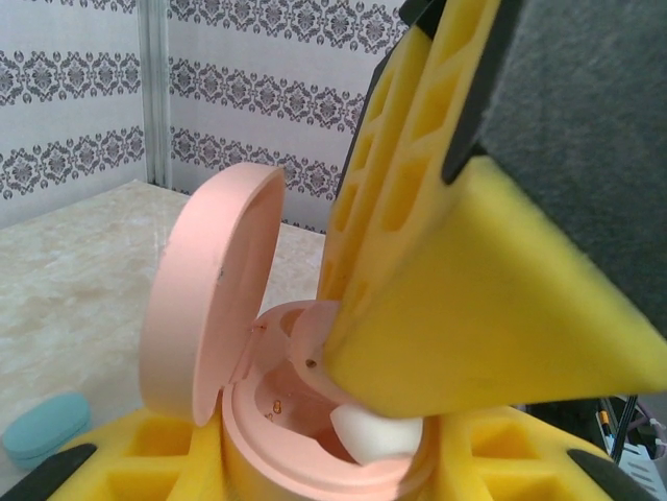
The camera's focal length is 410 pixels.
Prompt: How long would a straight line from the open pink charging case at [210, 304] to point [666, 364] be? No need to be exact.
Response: 5 cm

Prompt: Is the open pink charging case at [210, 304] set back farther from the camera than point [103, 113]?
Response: no

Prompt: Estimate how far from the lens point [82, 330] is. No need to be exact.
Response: 45 cm

